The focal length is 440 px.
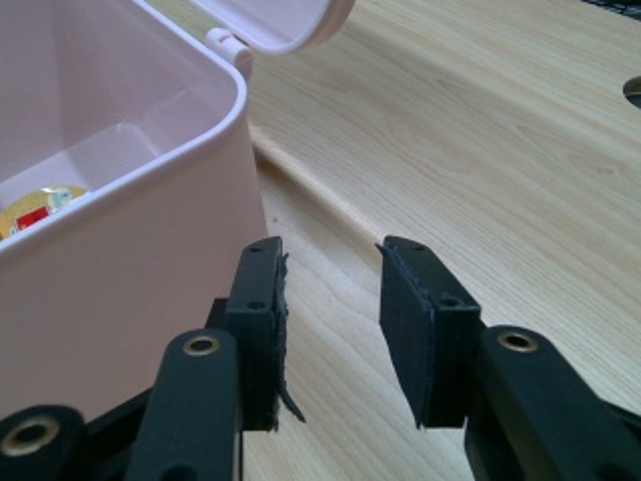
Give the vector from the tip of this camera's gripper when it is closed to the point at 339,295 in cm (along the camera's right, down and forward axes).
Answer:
(0.7, 2.4, 12.6)

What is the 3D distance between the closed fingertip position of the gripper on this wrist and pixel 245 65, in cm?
8.9

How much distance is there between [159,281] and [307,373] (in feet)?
0.30

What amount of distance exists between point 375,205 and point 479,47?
0.657ft

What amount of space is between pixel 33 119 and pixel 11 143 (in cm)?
2.2

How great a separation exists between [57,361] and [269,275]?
0.361 ft

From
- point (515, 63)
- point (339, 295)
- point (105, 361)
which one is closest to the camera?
point (105, 361)

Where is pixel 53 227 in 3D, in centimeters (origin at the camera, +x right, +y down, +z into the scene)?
(-7.4, -0.4, 11.6)

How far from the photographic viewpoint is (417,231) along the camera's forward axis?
0.862ft

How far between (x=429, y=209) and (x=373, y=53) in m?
0.18

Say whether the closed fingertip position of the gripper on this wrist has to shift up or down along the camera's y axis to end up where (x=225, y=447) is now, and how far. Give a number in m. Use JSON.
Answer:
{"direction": "down", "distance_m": 0.017}

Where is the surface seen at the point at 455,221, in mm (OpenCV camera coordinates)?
(81, -11, 266)

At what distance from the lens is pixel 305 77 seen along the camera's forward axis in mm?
361

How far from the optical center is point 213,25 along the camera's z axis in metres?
0.42

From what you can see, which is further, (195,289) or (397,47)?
(397,47)

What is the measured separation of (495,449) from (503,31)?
0.41 meters

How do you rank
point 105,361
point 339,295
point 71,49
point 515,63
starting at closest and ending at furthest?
point 105,361 → point 339,295 → point 71,49 → point 515,63

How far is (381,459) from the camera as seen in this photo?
0.19 m

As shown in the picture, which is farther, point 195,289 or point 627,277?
point 627,277

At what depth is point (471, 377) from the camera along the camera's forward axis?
0.247 ft

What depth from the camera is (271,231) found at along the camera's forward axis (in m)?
0.27

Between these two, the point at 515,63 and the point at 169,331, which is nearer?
the point at 169,331

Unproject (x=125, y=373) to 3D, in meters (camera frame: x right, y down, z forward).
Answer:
(-0.085, 0.058, 0.184)

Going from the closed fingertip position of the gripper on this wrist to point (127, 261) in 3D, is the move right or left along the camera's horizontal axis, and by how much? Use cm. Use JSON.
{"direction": "left", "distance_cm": 6.8}

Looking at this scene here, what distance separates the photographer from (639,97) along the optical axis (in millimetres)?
330

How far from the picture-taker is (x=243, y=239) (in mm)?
184

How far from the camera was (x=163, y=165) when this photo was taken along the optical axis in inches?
5.01
